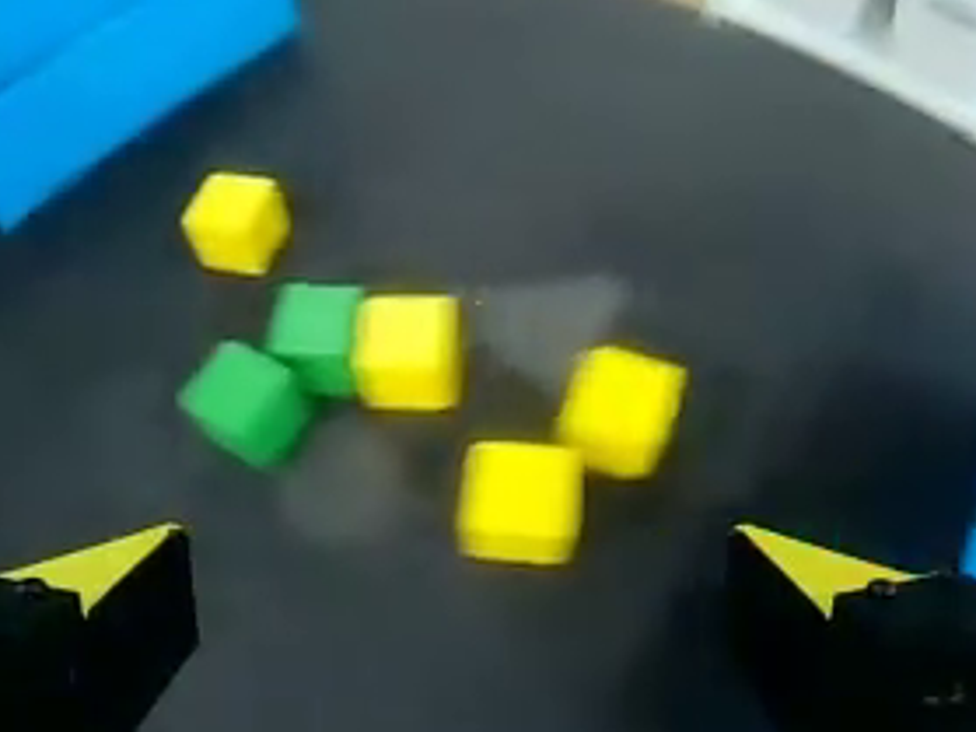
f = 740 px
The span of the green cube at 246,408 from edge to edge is 4.3 centimeters.
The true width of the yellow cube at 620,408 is 3.7 centimeters.
